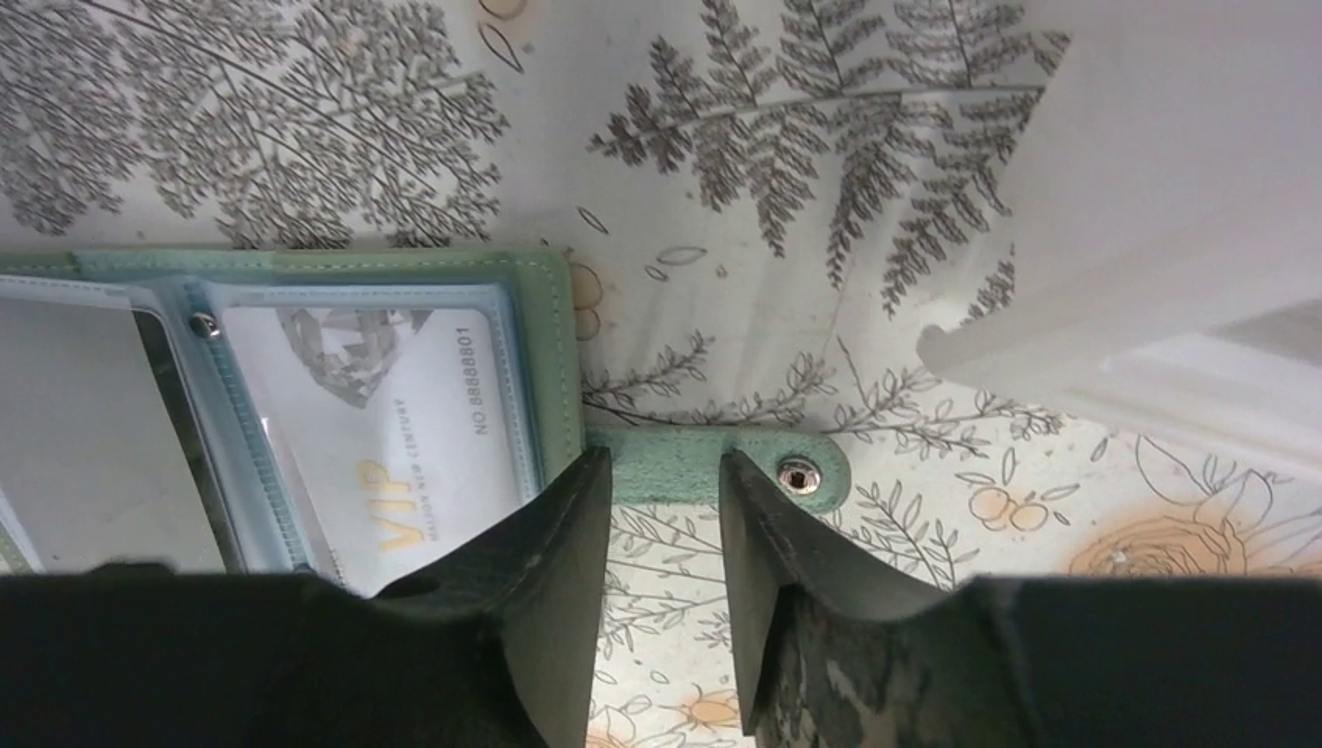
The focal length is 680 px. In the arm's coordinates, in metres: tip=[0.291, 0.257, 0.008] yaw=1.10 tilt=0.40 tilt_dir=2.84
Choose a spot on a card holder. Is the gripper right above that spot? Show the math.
Card holder: pixel (351, 393)
Going straight down, the gripper lands at: (665, 455)
Error right in the picture ≈ -0.065 m
Error up in the picture ≈ 0.019 m
Picture right, in the arm's axes = (cos(yaw), sin(yaw)) = (cos(1.10), sin(1.10)) = (0.454, 0.891)
Picture up, in the arm's axes = (-sin(yaw), cos(yaw)) = (-0.891, 0.454)
Move = error right × picture right + error up × picture up = -0.065 × (0.454, 0.891) + 0.019 × (-0.891, 0.454) = (-0.046, -0.049) m
Target = tip + move = (0.291, 0.257) + (-0.046, -0.049) = (0.245, 0.208) m
Length of the move = √((-0.046)² + (-0.049)²) = 0.067 m
Lined up (within 0.02 m)? 0.067 ≥ 0.02, so no
